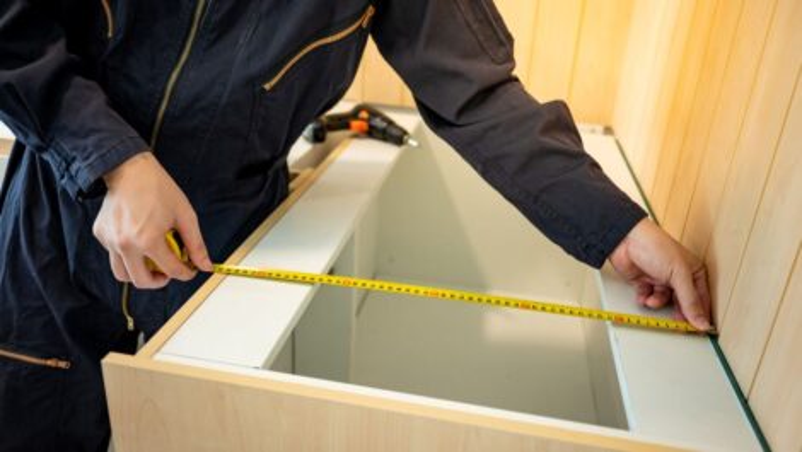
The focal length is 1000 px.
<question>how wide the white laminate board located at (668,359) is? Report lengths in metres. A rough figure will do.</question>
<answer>0.10 metres or so.</answer>
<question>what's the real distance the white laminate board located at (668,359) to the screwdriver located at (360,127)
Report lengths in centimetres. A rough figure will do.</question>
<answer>About 91 centimetres.</answer>
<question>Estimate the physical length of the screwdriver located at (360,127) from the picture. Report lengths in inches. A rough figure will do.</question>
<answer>close to 7 inches</answer>
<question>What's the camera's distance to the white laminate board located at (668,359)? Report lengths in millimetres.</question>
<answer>1122 millimetres or so.</answer>
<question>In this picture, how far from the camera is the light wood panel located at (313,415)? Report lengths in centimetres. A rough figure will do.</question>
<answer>102 centimetres from the camera.</answer>
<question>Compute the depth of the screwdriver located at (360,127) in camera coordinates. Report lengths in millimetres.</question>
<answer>Estimated at 1879 millimetres.</answer>
